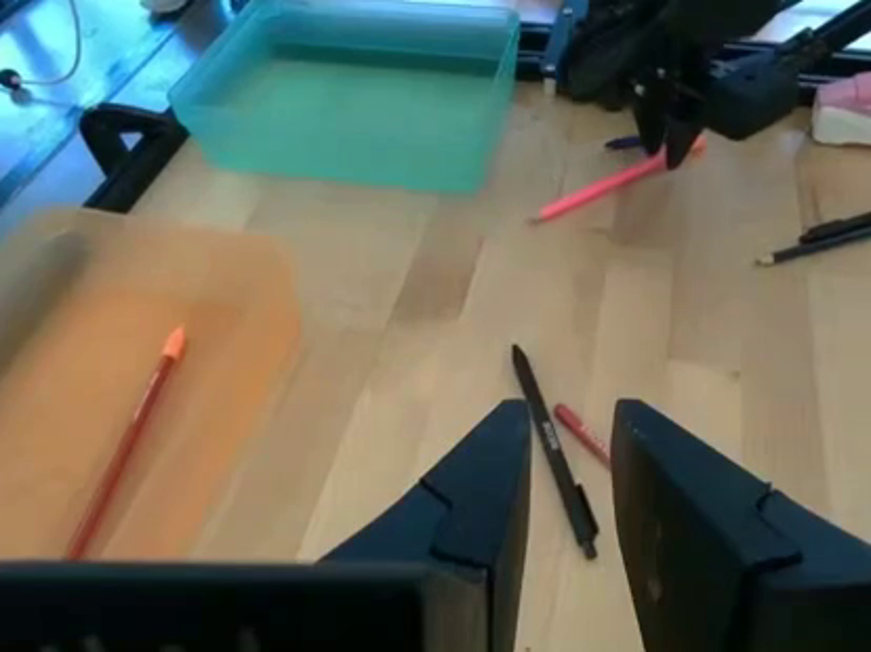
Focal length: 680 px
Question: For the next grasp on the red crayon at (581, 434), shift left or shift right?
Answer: right

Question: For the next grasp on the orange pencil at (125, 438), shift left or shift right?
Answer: left

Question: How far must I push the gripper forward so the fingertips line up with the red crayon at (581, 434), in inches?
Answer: About 10.3 inches along the axis.

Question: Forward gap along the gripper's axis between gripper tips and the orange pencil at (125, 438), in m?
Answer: The orange pencil at (125, 438) is 0.262 metres ahead.

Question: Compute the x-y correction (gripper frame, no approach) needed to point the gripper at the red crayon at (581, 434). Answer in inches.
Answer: Move 1.2 inches to the right and 5.8 inches down.

